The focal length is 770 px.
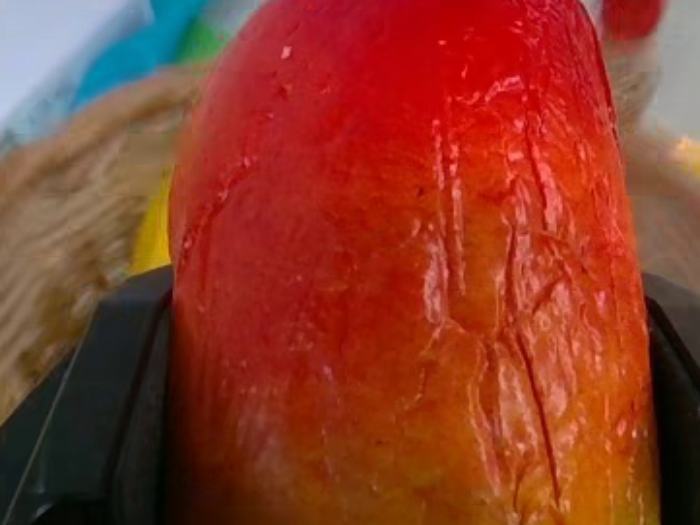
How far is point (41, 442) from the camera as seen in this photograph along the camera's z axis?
6.4 centimetres

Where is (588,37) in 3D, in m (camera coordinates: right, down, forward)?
(0.027, -0.026, 0.087)

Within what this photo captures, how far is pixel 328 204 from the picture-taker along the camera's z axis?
0.229ft

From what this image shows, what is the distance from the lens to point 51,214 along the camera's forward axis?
8.38 inches

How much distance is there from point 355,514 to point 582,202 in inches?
1.39

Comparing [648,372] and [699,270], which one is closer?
[648,372]

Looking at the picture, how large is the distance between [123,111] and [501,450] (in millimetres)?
183

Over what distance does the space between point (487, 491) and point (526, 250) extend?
0.021 meters

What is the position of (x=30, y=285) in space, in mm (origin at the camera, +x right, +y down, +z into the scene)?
(-89, 6, 210)

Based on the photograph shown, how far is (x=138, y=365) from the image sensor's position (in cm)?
7.1

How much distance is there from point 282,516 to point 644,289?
1.83 inches

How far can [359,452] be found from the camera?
0.064 metres

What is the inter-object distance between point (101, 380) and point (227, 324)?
0.012 metres

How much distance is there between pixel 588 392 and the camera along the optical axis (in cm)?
6.8

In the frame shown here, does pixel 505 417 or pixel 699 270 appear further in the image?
pixel 699 270

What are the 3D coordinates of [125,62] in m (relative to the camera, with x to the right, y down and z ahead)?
(-0.111, -0.099, 0.371)

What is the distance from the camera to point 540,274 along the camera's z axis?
0.224 ft

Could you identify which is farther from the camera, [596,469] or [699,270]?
[699,270]

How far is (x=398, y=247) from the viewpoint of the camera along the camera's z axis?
6.7cm

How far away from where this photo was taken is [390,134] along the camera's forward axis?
71 millimetres
